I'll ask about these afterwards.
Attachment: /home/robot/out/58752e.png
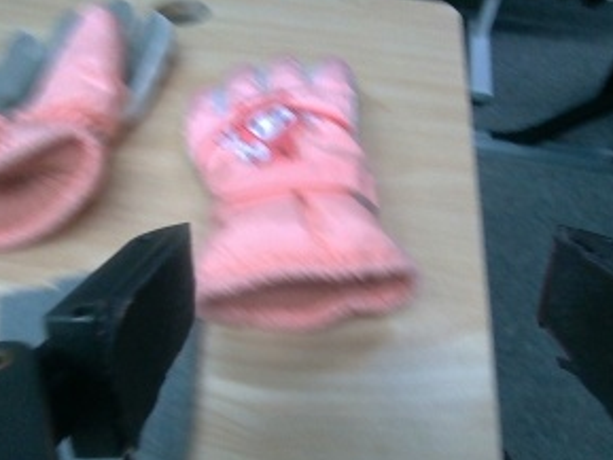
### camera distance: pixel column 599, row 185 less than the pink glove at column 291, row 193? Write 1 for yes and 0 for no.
0

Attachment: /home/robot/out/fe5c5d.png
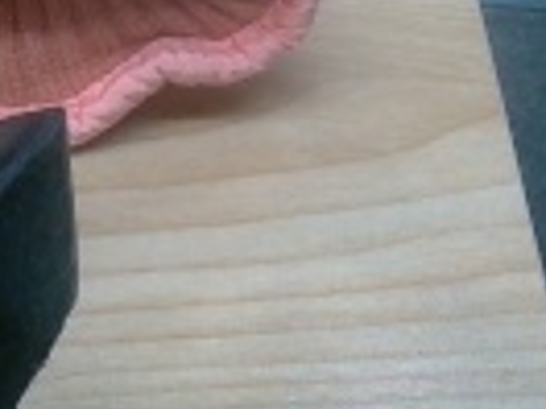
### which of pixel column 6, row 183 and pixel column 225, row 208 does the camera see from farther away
pixel column 225, row 208

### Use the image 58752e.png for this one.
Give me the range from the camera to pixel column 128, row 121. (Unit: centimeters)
29.7 centimeters

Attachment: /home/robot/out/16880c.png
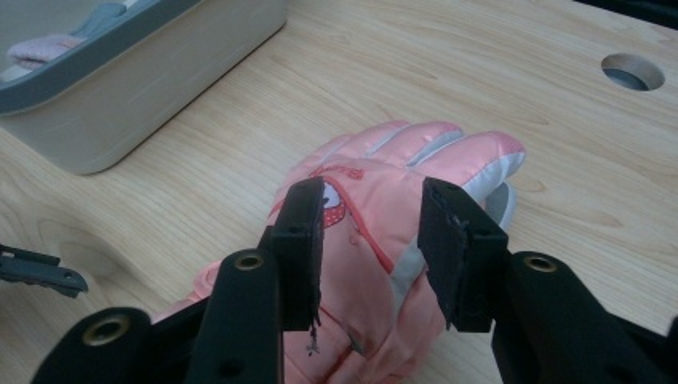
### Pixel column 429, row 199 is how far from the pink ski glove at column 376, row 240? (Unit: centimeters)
4.0 centimeters

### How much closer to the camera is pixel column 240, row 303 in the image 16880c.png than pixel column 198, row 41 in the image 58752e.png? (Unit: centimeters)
31.9 centimeters

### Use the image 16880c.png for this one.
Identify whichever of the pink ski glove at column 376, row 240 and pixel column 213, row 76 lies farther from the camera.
pixel column 213, row 76

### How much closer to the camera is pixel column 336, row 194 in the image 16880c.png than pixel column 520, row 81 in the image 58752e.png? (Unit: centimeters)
129.6 centimeters

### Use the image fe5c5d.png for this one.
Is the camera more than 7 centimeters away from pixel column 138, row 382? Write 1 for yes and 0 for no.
1

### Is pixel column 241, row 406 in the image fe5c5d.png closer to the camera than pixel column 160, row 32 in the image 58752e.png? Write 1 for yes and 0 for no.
1

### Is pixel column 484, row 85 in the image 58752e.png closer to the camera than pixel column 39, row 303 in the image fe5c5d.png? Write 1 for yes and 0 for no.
0

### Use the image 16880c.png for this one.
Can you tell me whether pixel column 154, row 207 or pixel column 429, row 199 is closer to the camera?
pixel column 429, row 199

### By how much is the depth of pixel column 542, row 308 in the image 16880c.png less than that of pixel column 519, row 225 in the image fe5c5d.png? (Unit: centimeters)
10.7 centimeters

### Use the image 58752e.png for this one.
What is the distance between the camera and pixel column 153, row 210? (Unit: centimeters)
26.1 centimeters

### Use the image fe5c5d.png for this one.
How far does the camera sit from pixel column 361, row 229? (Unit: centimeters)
16.3 centimeters

